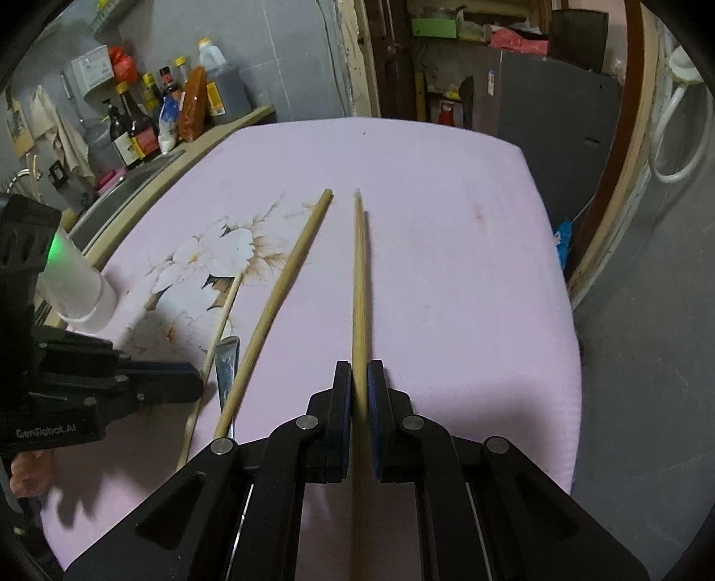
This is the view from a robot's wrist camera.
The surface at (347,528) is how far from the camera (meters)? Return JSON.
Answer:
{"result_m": 0.090}
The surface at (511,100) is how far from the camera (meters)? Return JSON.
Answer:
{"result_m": 0.602}
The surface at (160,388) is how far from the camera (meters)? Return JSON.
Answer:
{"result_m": 0.113}
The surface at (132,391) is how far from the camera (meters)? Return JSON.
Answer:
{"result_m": 0.101}
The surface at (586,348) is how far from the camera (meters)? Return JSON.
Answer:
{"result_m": 0.697}
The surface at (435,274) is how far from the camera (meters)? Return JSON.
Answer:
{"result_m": 0.163}
